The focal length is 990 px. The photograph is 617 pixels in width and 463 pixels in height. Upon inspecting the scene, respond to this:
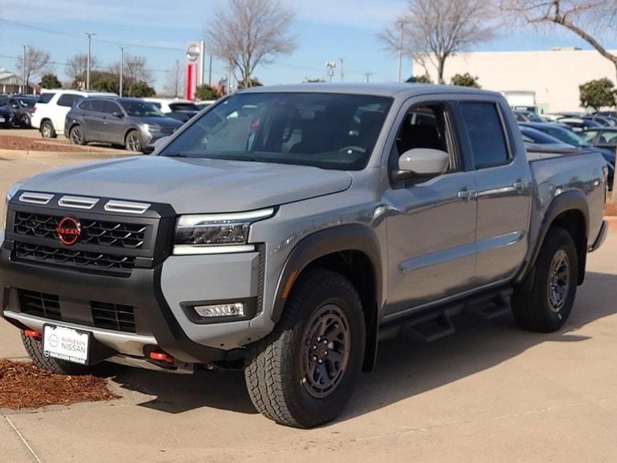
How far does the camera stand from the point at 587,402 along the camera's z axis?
20.8 feet

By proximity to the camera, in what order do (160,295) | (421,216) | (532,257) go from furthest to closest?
1. (532,257)
2. (421,216)
3. (160,295)

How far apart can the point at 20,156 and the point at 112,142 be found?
14.5 ft

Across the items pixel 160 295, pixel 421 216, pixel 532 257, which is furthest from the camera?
pixel 532 257

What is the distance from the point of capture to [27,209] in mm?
5371

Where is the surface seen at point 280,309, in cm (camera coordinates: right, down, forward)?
(-14, 40, 511)

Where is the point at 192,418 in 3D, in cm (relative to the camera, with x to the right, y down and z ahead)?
(-67, 108, 571)

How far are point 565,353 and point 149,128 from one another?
63.1ft

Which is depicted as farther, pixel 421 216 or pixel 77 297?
pixel 421 216

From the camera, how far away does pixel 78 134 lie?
28.0 metres

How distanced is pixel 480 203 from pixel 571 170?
66.0 inches

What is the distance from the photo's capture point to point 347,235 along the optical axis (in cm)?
550

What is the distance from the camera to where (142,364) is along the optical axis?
17.4 ft

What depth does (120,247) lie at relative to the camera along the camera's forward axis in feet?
16.6

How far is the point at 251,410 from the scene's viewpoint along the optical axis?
5.90 meters

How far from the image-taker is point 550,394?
6.51 meters

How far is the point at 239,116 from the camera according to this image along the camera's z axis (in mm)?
6774

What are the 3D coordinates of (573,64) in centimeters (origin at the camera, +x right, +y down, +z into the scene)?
(2112, -1332, 7915)

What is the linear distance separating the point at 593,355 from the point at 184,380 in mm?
3199

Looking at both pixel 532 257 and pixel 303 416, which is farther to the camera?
pixel 532 257

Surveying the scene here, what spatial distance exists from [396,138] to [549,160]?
2.24 meters

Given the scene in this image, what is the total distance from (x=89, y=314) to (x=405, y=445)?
1.85m

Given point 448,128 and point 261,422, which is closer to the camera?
point 261,422
